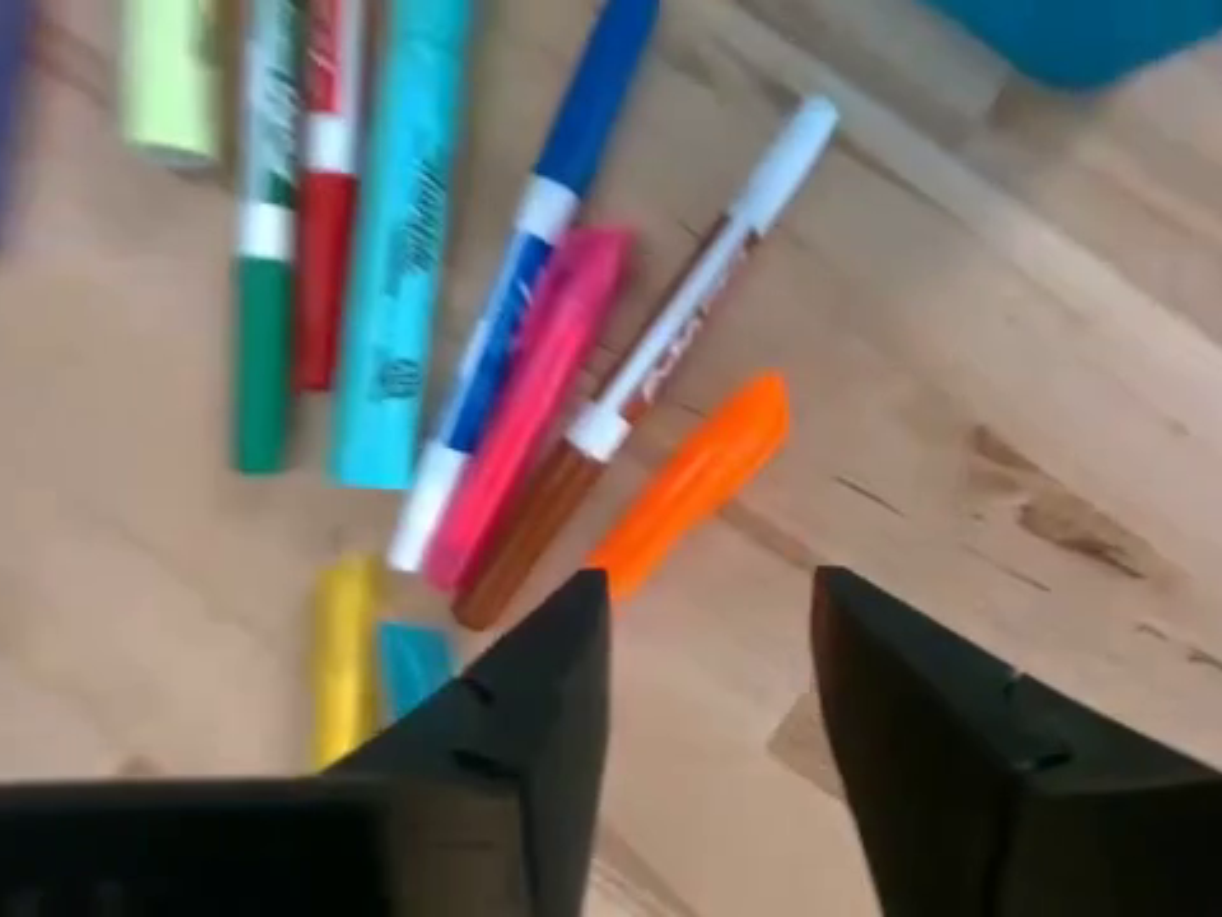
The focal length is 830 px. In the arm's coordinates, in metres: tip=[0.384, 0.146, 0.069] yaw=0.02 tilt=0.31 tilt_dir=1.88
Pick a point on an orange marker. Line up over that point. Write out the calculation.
Orange marker: pixel (693, 485)
Where the gripper would land: (710, 525)
Offset right in the picture: about -0.004 m
Offset up in the picture: about 0.009 m
Picture right, in the arm's axes = (cos(yaw), sin(yaw)) = (cos(0.02), sin(0.02)) = (1.000, 0.020)
Picture up, in the arm's axes = (-sin(yaw), cos(yaw)) = (-0.020, 1.000)
Move = offset right * picture right + offset up * picture up = -0.004 * (1.000, 0.020) + 0.009 * (-0.020, 1.000) = (-0.004, 0.009) m
New position = tip + move = (0.384, 0.146) + (-0.004, 0.009) = (0.380, 0.155) m
Distance to move = sqrt((-0.004)^2 + 0.009^2) = 0.010 m
Lined up already (within 0.02 m)? 0.010 < 0.02, so yes
